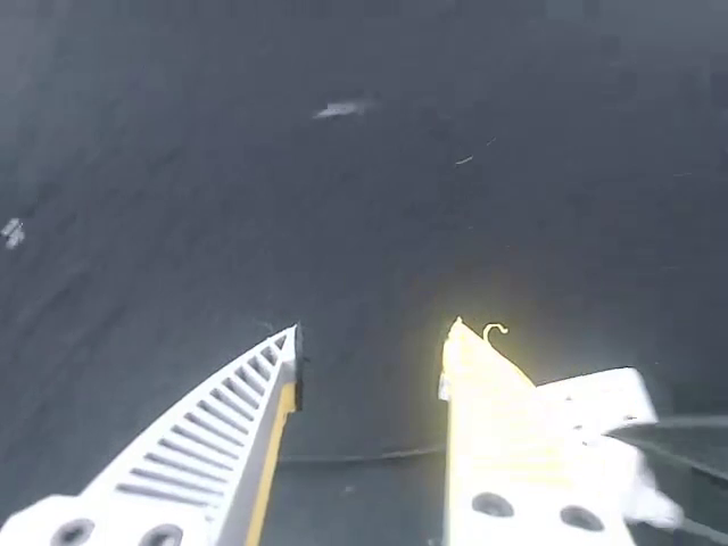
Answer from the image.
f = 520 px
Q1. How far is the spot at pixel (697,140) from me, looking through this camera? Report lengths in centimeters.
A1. 31.8 centimeters

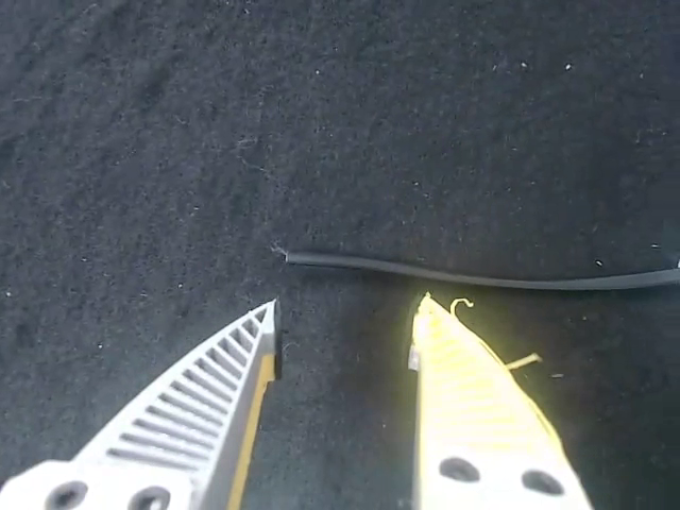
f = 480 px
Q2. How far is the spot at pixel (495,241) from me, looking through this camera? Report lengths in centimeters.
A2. 16.3 centimeters

